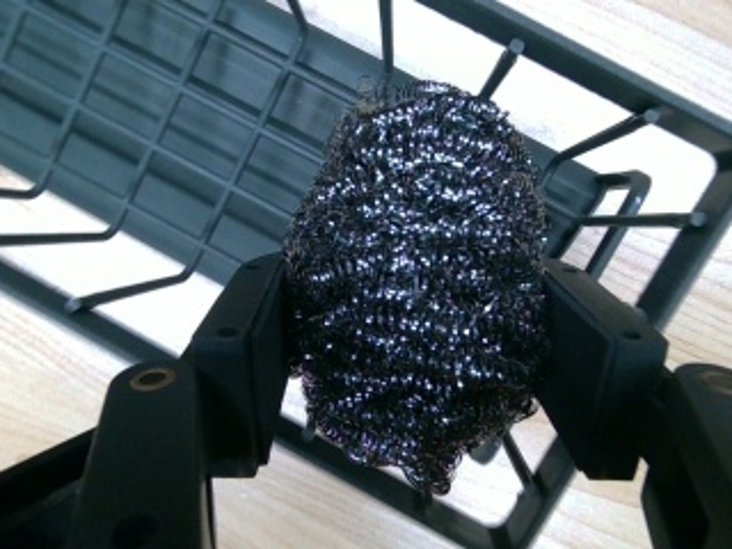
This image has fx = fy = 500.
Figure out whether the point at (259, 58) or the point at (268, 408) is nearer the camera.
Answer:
The point at (268, 408) is in front.
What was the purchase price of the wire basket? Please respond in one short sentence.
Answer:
The price of the basket cannot be determined from the photo.
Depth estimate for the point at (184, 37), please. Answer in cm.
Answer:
The camera is 17.9 cm from the point at (184, 37).
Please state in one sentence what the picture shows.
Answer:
The picture shows a shiny, dark metal scourer between the two black jaws of a gripper, above a dark wire basket on a light wood-grain surface.
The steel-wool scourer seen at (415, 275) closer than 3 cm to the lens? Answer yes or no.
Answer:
no
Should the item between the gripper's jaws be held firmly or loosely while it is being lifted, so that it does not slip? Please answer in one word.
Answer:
Firmly
